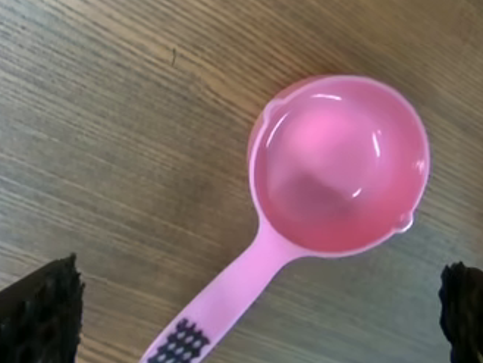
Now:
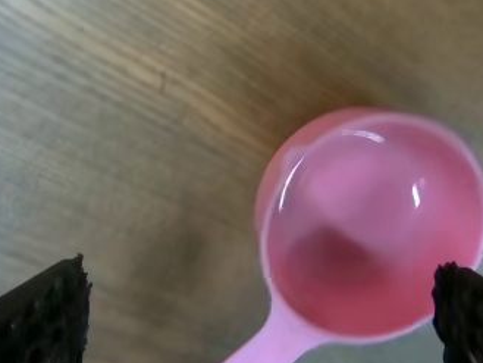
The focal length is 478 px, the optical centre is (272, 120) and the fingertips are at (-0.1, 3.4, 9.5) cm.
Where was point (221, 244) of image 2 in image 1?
[221, 188]
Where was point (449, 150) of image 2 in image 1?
[394, 105]
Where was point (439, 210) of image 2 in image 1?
[391, 159]
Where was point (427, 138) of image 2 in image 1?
[380, 99]
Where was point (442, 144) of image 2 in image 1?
[389, 101]
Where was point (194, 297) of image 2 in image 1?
[200, 231]
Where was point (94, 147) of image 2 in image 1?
[121, 109]
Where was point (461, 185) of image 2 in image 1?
[406, 135]
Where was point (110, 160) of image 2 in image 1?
[133, 119]
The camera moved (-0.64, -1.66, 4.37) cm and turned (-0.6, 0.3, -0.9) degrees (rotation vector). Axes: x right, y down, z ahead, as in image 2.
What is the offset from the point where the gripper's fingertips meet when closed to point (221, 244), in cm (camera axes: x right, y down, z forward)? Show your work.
In image 1: (221, 188)
Lens distortion: small
Without the rotation = (221, 188) rotated by (0.6, -0.3, 0.9) degrees = (218, 182)
Disparity in y = 182 − 244 = -62 px
Pixels from centre = 182 − 120 = 62 px
Depth = (focal length × move down − pixels from centre × move ahead) / disparity = (478 × (-1.66) − 62 × 4.37) / (-62) = (-793.48 − 270.94) / (-62) = -1064.42 / (-62) = 17.2 cm
Right of the camera = (x − centre x) × depth / focal length = (221 − 272) × 17.2 / 478 = -1.8 cm
Down from the camera = (y − centre y) × depth / focal length = (244 − 120) × 17.2 / 478 = 4.5 cm
From the fingertips = (right, down, depth) − fingertips = (-1.8, 4.5, 17.2) − (-0.1, 3.4, 9.5) = (-1.7, 1.1, 7.7) cm
Is that point where the fingertips would close? no
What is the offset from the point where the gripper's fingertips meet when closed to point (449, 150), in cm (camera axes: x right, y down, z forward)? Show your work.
In image 1: (394, 105)
Lens distortion: small
Without the rotation = (394, 105) rotated by (0.6, -0.3, 0.9) degrees = (392, 102)
Disparity in x = 392 − 449 = -57 px
Pixels from centre = 392 − 272 = 120 px
Depth = (focal length × move right − pixels from centre × move ahead) / disparity = (478 × (-0.64) − 120 × 4.37) / (-57) = (-305.92 − 524.4) / (-57) = -830.32 / (-57) = 14.6 cm
Right of the camera = (x − centre x) × depth / focal length = (449 − 272) × 14.6 / 478 = 5.4 cm
Down from the camera = (y − centre y) × depth / focal length = (150 − 120) × 14.6 / 478 = 0.9 cm
From the fingertips = (right, down, depth) − fingertips = (5.4, 0.9, 14.6) − (-0.1, 3.4, 9.5) = (5.5, -2.5, 5.1) cm
Is that point where the fingertips would close? no
